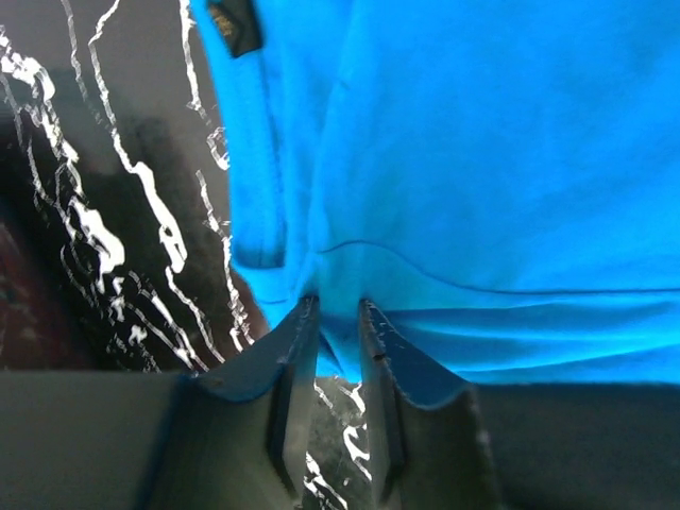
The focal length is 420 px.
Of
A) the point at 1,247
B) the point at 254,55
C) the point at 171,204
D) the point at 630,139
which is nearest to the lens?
the point at 630,139

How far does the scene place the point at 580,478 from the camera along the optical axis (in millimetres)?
30

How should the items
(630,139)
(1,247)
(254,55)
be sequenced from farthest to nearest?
(1,247) > (254,55) > (630,139)

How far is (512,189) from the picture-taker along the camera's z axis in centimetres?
11.7

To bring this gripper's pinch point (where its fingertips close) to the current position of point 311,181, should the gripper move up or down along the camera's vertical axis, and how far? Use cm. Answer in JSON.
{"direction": "up", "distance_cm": 4.4}

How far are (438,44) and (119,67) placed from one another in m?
0.12

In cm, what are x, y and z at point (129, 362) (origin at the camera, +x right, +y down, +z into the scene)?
(-13.8, 6.7, 26.6)

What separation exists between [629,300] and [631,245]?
18 millimetres

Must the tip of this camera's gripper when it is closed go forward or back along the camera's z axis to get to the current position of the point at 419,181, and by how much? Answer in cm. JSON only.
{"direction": "back", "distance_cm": 2.5}

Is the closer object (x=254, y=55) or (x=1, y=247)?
(x=254, y=55)

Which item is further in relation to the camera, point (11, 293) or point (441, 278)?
point (11, 293)

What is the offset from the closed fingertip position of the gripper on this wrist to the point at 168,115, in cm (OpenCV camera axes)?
(-6.4, -7.4, 0.7)

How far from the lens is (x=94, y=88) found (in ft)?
0.55

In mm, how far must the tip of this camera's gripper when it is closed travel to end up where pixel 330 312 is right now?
2

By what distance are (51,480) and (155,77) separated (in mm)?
154

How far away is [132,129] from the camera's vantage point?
0.550ft

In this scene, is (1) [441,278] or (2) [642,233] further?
(1) [441,278]

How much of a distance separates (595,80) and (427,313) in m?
0.08

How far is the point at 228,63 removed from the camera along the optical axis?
0.13m

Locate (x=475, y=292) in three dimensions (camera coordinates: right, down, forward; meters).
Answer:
(0.043, 0.011, 0.134)

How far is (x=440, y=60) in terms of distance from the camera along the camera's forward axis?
0.11 metres

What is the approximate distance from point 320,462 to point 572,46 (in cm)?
21.6

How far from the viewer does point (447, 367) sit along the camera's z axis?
148 millimetres

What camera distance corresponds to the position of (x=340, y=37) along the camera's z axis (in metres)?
0.11

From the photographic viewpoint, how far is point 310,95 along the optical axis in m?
0.12

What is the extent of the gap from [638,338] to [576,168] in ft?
0.19

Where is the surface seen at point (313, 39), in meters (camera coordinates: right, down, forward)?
(-0.008, -0.062, 0.117)
